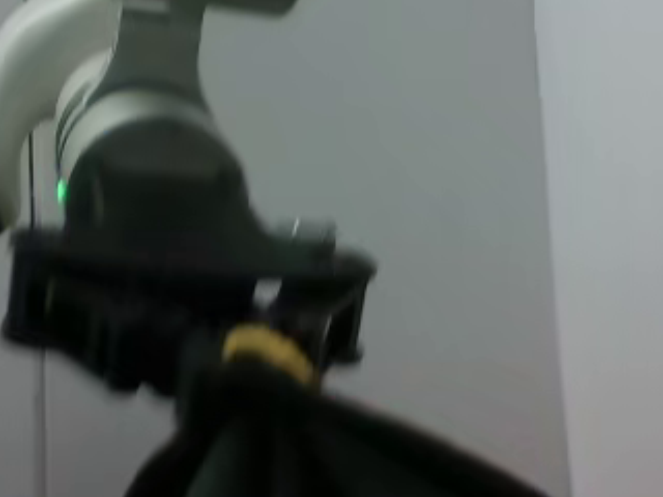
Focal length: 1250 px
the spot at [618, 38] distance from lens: 90.8 centimeters
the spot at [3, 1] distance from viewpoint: 85.4 centimeters
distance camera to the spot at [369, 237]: 92.0 centimeters
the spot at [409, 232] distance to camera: 93.1 centimeters
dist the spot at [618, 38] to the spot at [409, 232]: 20.5 centimeters
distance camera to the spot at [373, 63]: 93.4 centimeters
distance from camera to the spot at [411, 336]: 92.5 centimeters
